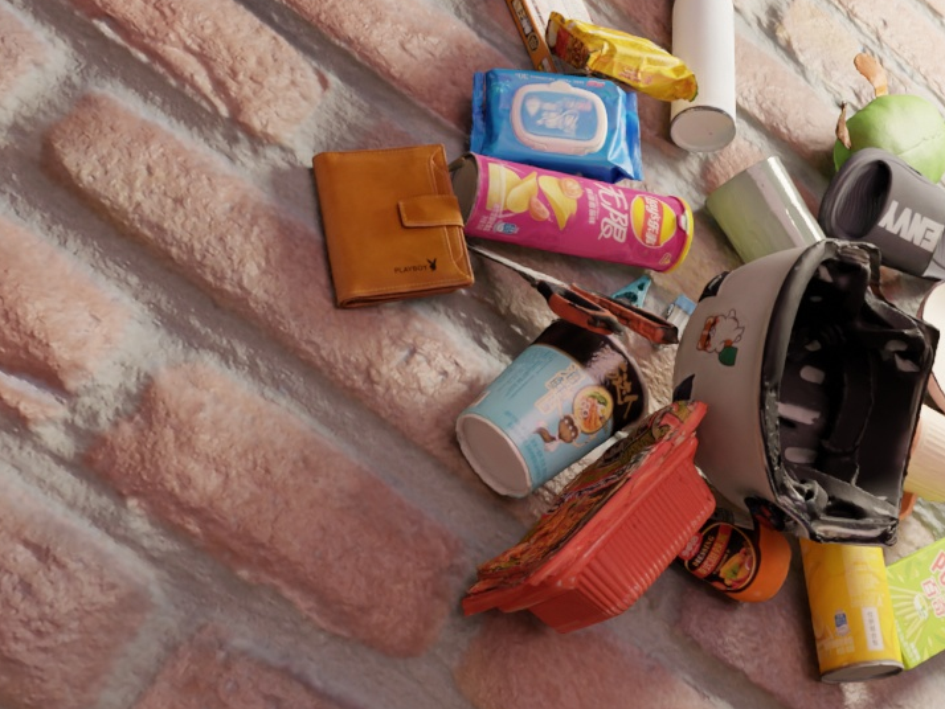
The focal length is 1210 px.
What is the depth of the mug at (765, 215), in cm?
119.3
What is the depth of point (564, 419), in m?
0.870
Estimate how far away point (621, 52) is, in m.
1.111
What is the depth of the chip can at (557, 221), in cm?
104.8
